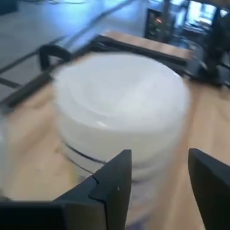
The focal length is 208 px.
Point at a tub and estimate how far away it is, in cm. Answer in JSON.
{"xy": [123, 105], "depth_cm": 13.8}
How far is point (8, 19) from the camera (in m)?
2.955
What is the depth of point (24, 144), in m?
0.365
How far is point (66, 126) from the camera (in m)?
0.142
